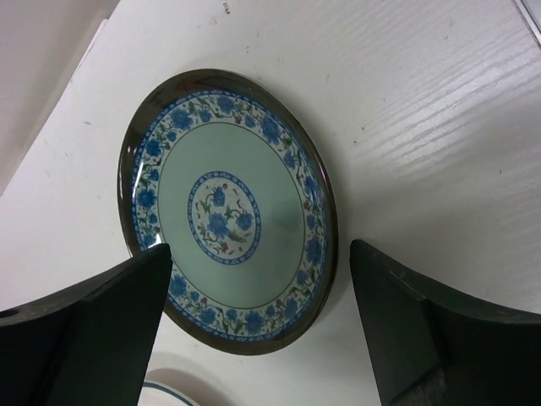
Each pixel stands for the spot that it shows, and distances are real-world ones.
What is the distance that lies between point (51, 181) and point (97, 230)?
0.08 metres

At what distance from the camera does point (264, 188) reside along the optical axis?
16.9 centimetres

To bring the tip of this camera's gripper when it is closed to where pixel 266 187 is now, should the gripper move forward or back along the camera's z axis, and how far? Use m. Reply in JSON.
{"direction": "forward", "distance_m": 0.018}

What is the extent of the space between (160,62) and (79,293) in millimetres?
154

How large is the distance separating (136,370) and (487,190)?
0.14 metres

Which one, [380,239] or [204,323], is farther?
[204,323]

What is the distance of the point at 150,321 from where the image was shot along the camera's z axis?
122mm

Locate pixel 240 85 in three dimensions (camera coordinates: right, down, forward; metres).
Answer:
(-0.014, -0.055, 0.151)

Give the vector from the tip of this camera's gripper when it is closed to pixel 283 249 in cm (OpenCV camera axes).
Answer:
(1.1, 0.3, 2.0)

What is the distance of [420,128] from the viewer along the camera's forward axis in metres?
0.13

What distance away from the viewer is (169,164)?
20.2cm

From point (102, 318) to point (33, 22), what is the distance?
0.711 ft

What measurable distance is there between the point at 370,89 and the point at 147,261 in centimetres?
11.0

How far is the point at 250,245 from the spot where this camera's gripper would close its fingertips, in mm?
32

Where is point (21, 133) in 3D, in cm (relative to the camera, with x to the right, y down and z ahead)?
(-22.9, -6.6, 30.2)

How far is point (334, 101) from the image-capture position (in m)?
0.14

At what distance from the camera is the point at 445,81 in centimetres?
12.1

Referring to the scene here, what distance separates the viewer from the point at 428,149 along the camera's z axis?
5.03 inches

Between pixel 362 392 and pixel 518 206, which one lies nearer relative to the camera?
pixel 518 206

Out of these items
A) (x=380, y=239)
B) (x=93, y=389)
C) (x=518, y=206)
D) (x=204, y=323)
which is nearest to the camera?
(x=93, y=389)

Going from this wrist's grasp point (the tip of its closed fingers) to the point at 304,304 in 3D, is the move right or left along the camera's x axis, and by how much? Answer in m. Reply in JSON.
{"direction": "right", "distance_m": 0.021}

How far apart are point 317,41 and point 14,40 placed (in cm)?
20.4

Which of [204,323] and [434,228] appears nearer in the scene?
[434,228]

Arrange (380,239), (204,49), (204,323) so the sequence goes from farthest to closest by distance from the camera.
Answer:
(204,323), (204,49), (380,239)

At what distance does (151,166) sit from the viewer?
0.21m

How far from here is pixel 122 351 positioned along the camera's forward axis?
0.327 ft

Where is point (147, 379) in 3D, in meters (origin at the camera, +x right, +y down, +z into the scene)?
(-0.100, 0.139, 0.265)
